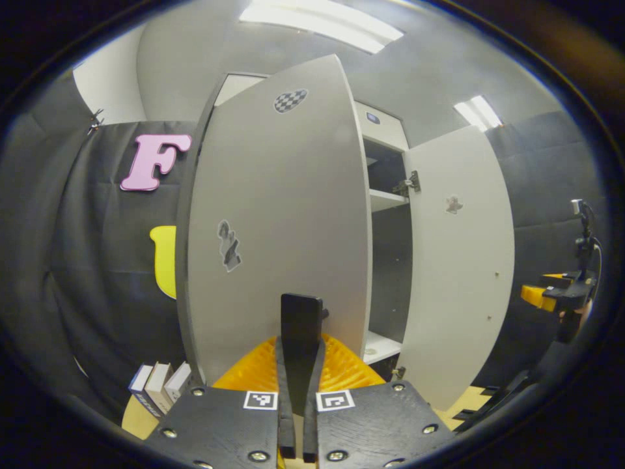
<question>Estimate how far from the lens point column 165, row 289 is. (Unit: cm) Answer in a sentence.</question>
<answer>Measured from the camera, point column 165, row 289 is 50.8 centimetres away.</answer>
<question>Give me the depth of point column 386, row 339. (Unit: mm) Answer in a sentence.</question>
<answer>The z-distance from the camera to point column 386, row 339 is 407 millimetres.</answer>
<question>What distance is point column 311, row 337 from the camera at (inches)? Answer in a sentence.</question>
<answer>Seen from the camera, point column 311, row 337 lies at a depth of 4.3 inches.</answer>
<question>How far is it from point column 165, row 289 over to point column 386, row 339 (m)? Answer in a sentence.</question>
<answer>Measured in 3D, the distance from point column 165, row 289 to point column 386, row 339 is 0.645 metres.</answer>
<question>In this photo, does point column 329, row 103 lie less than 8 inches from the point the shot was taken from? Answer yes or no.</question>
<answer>yes</answer>
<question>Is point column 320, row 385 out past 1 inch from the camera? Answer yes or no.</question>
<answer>yes</answer>
